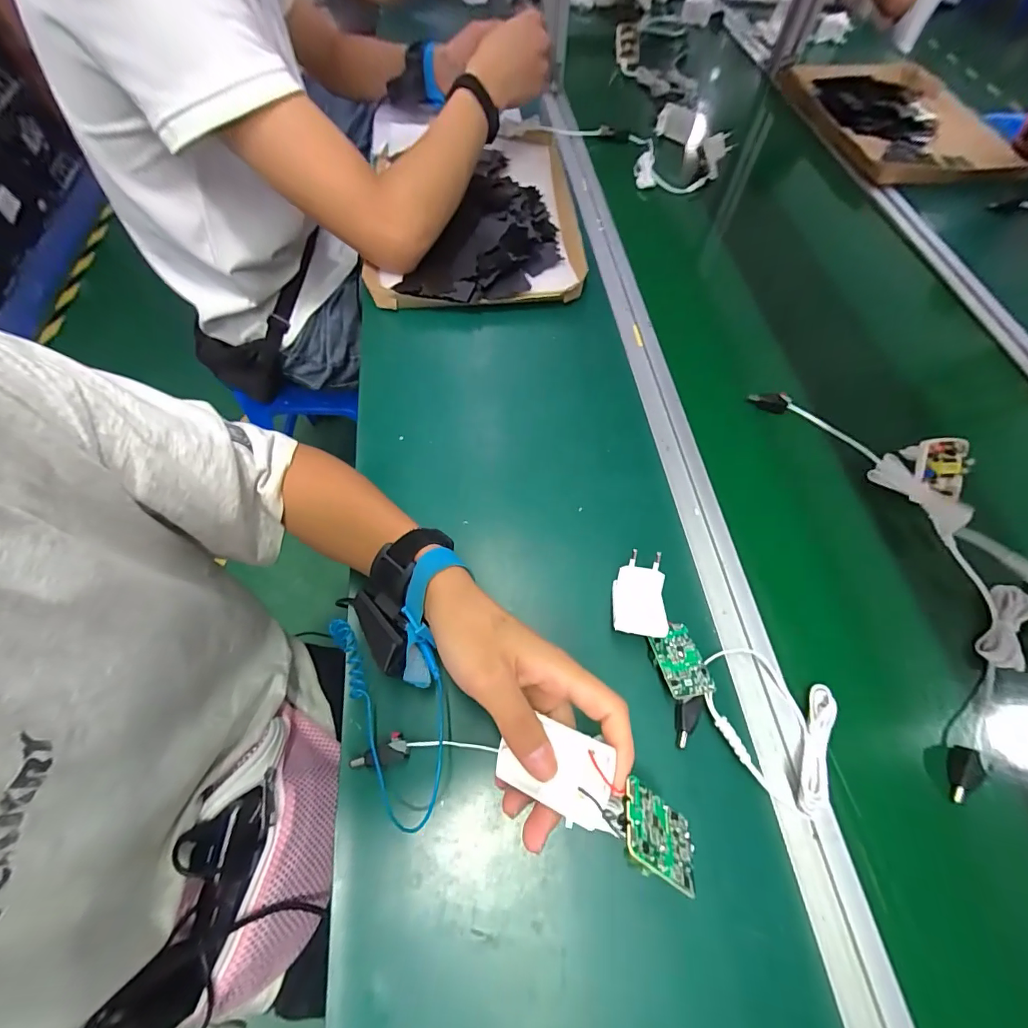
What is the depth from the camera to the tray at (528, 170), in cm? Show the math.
Opposite edges: (362, 267), (589, 267)
Actual size across the line of sight: about 30.4 cm
Size in the image = 589 - 362 = 227 px
Focal length: about 440 px
Depth = focal length * actual size / size in the image = 440 * 30.4 / 227 = 58.9 cm
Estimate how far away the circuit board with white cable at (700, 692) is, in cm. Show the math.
Opposite edges: (648, 639), (828, 790)
Actual size across the line of sight: about 17.2 cm
Size in the image = sqrt((828 - 648)^2 + (790 - 639)^2) = 235 px
Depth = focal length * actual size / size in the image = 440 * 17.2 / 235 = 32.2 cm
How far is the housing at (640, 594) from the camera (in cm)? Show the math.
Opposite edges: (636, 550), (640, 636)
Actual size across the line of sight: about 6.7 cm
Size in the image = sqrt((640 - 636)^2 + (636 - 550)^2) = 86 px
Depth = focal length * actual size / size in the image = 440 * 6.7 / 86 = 34.3 cm
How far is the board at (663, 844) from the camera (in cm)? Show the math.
Opposite edges: (631, 776), (694, 897)
Actual size across the line of sight: about 6.7 cm
Size in the image = sqrt((694 - 631)^2 + (897 - 776)^2) = 136 px
Depth = focal length * actual size / size in the image = 440 * 6.7 / 136 = 21.7 cm
